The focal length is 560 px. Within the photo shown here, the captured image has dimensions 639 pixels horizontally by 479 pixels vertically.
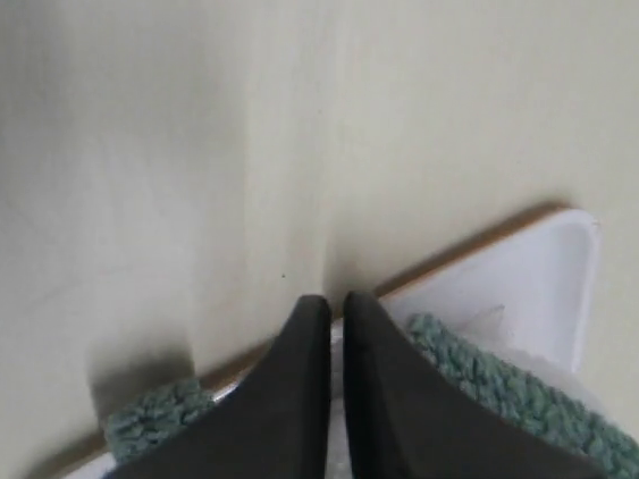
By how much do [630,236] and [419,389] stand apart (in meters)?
0.255

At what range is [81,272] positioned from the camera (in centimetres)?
15.2

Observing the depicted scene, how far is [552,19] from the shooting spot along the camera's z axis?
0.183 m

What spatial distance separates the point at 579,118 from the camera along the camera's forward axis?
0.714 ft

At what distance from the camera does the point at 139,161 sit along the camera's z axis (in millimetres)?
143

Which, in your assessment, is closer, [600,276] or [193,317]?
[193,317]

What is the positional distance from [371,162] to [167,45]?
0.076 m

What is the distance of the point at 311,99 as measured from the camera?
15.7 centimetres

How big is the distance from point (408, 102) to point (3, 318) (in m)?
0.130

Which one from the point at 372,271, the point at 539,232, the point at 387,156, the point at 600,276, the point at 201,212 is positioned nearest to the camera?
the point at 201,212

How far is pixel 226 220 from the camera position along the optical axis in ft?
0.544

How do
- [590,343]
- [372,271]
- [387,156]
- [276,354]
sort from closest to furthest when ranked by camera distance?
[276,354]
[387,156]
[372,271]
[590,343]

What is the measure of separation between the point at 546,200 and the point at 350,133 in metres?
0.110

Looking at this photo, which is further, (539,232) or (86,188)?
(539,232)

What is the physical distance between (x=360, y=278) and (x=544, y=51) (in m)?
0.101

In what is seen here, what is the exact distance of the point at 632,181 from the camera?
0.260 meters

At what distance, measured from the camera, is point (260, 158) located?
159 mm

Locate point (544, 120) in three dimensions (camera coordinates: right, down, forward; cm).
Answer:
(8.4, -4.4, 20.9)

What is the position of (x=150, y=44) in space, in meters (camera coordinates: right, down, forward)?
(-0.039, -0.045, 0.128)

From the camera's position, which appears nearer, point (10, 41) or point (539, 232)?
point (10, 41)

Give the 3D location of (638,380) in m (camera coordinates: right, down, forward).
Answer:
(0.221, 0.098, 0.401)

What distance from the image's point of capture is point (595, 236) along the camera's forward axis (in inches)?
9.90

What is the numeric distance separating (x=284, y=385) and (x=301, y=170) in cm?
9.7
